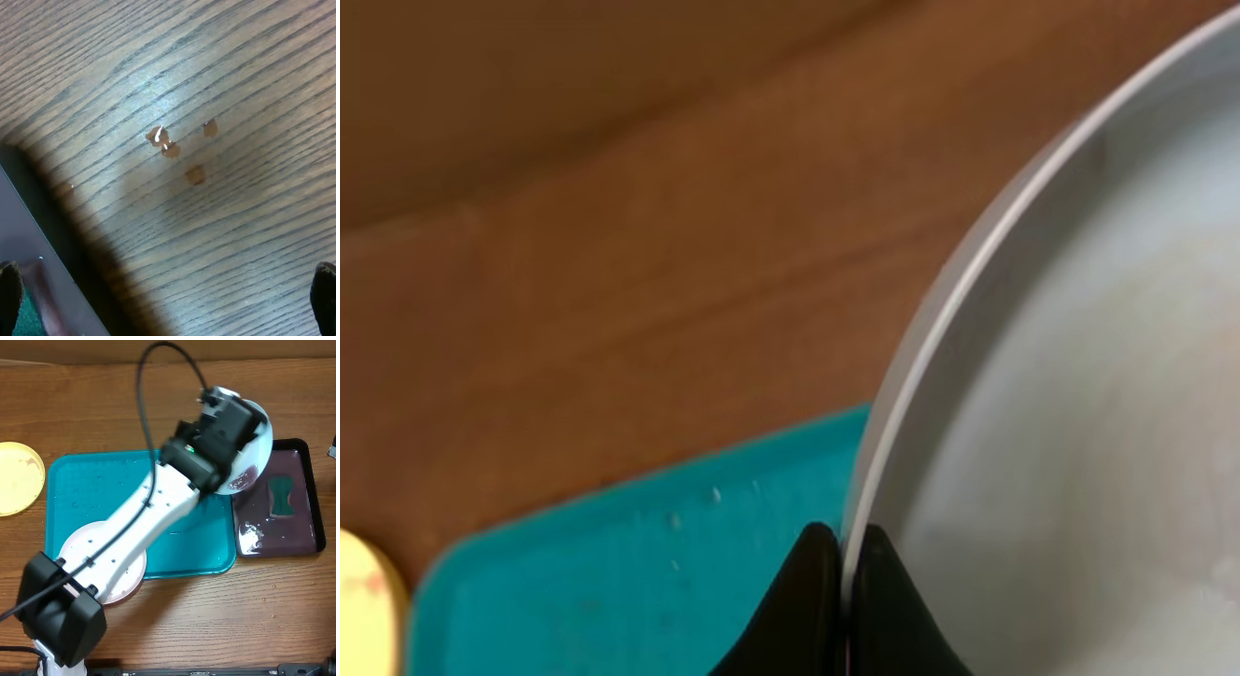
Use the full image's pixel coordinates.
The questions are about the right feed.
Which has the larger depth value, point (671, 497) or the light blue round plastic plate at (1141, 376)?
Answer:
Point (671, 497).
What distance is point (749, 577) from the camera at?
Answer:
0.313 m.
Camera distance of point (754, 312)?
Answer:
0.363 m.
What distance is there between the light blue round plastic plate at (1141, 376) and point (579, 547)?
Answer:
0.330 m.
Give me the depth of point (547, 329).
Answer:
0.425 m.
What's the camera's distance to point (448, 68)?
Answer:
0.392 m.
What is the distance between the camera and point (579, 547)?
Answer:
0.360 m.
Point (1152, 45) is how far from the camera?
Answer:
0.312 m.
